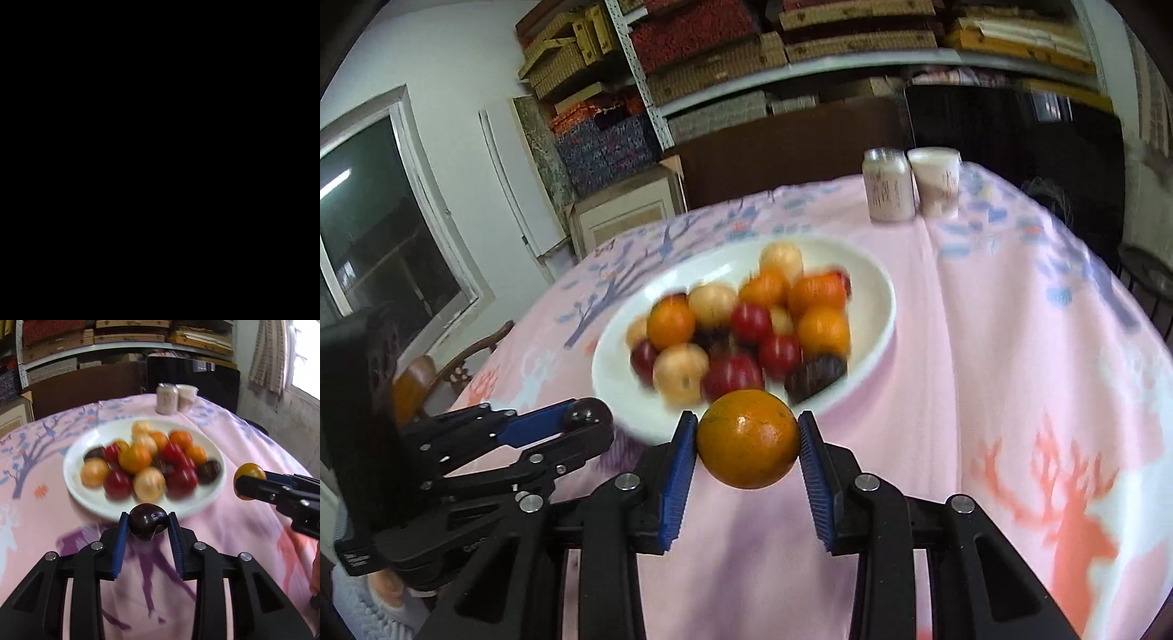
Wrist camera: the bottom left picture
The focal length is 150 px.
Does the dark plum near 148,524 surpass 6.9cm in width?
No.
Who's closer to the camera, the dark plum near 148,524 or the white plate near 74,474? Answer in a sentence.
Of the dark plum near 148,524 and the white plate near 74,474, the camera is closer to the dark plum.
